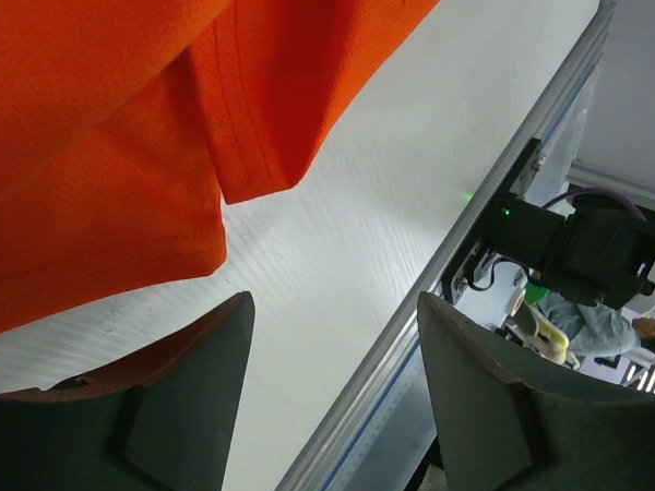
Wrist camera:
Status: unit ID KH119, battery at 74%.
(1) Need depth of the spot at (531, 406) from the camera. Roughly is fine. Answer in a sentence.
Solution: The spot at (531, 406) has a depth from the camera of 6 centimeters.
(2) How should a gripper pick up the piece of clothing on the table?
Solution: Pinch an edge and lift gently.
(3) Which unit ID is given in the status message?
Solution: KH119
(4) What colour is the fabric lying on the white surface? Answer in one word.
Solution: Orange
(5) Check the photo: how much farther is the spot at (509, 176) than the orange t-shirt at (117, 124)? Roughly is fine. Answer in a sentence.
Solution: How much farther the spot at (509, 176) is than the orange t-shirt at (117, 124) from the camera: 33 centimeters.
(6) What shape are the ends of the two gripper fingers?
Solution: They taper to narrow, blunt tips.
